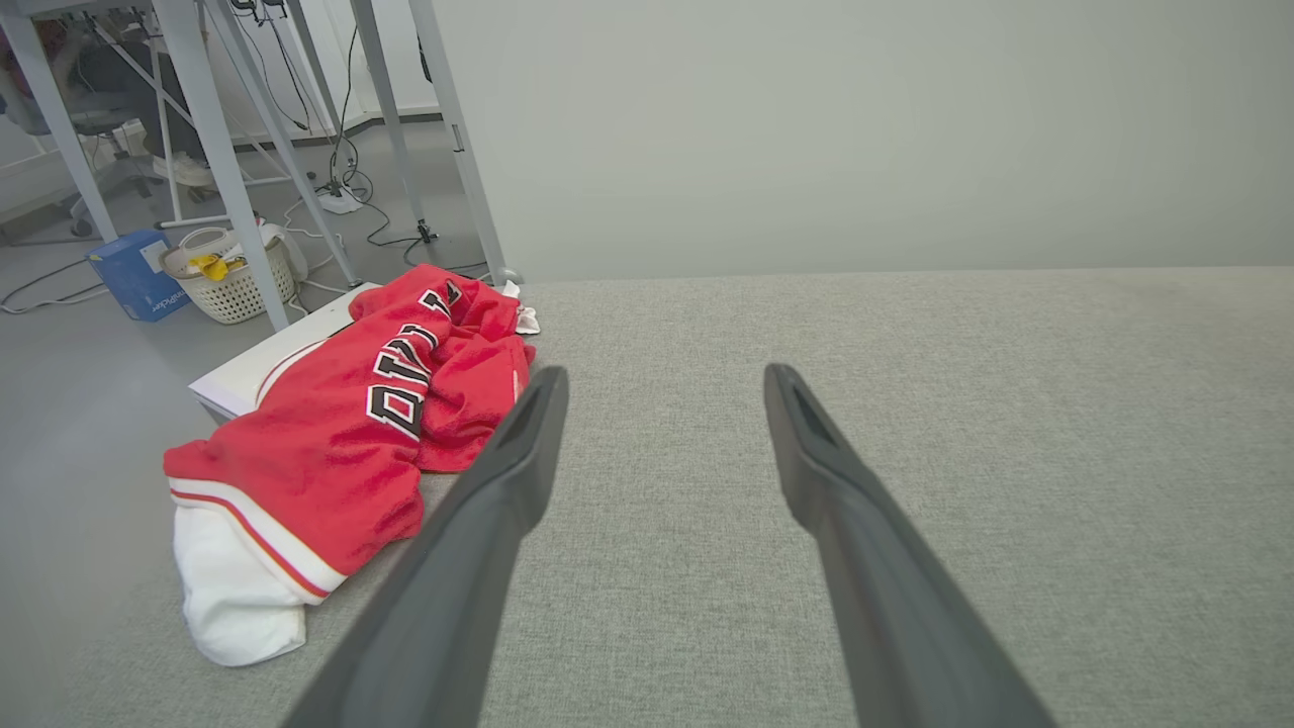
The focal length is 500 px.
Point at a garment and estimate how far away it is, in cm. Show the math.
Position in the image: (344, 434)
Edges: (183, 600), (494, 289)
Apparent span = sqrt((494 - 183)^2 + (600 - 289)^2) = 440 px
Real span: about 23.7 cm
Distance from the camera = focal length * real span / apparent span = 500 * 23.7 / 440 = 26.9 cm
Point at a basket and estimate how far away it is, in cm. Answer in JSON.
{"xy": [228, 283], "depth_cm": 103.0}
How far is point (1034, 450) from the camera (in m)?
0.251
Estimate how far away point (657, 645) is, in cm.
19.9
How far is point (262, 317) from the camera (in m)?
1.113
